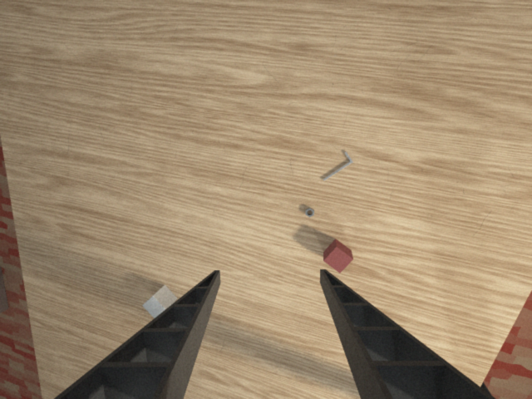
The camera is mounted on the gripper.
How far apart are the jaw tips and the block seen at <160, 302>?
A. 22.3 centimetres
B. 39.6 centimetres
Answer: B
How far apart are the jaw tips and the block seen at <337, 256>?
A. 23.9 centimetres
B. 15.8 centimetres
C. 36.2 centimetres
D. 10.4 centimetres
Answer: A
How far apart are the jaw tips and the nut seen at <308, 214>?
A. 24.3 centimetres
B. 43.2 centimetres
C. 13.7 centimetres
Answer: A
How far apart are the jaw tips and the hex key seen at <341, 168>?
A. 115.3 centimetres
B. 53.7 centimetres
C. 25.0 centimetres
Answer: C
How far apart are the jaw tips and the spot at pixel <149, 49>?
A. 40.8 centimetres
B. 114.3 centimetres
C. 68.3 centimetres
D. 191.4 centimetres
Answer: A
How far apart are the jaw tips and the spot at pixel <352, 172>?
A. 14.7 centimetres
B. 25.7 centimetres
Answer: B
